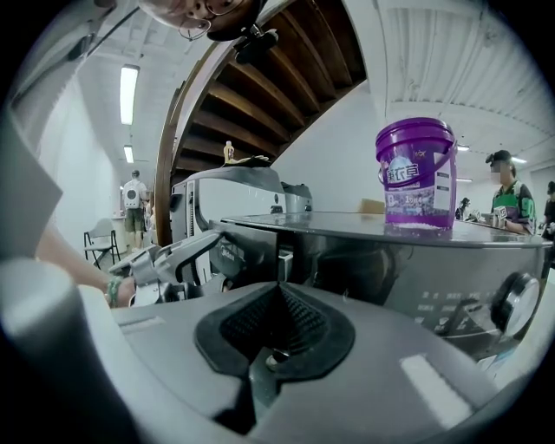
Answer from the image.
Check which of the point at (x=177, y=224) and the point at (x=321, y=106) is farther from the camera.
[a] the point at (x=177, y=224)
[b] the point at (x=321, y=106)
b
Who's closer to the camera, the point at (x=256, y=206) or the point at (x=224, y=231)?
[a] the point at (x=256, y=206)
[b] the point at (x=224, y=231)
b
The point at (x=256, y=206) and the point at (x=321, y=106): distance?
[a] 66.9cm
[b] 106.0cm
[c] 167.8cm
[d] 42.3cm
c
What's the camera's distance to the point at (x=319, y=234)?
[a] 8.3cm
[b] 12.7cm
b
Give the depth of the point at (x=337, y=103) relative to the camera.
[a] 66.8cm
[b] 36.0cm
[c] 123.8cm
c
